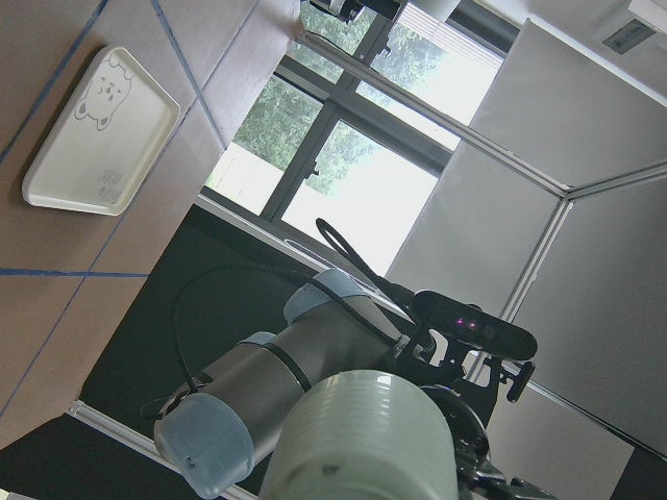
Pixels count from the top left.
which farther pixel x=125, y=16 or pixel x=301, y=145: pixel x=301, y=145
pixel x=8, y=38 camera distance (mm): 432
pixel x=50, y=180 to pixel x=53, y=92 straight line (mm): 131
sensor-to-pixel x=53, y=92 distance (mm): 530
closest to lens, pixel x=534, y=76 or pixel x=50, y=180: pixel x=50, y=180
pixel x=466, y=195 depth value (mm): 2364
